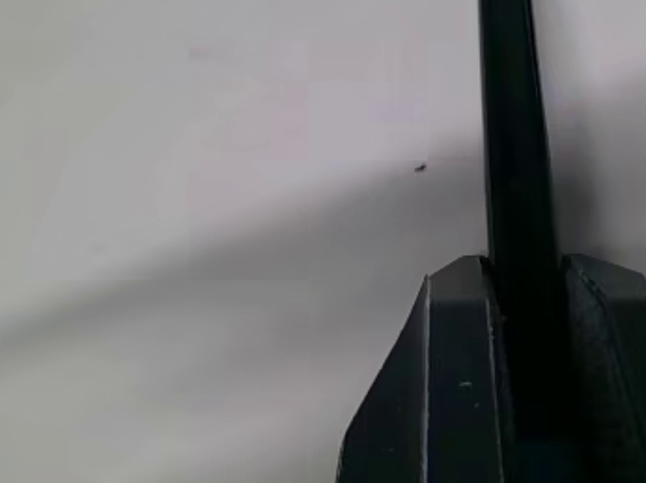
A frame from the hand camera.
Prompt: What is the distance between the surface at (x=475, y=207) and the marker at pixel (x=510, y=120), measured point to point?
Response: around 1.4 cm

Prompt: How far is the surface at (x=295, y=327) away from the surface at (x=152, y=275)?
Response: around 2.4 cm

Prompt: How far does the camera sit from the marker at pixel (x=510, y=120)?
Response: around 10.8 cm

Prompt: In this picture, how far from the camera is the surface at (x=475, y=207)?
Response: around 10.8 cm

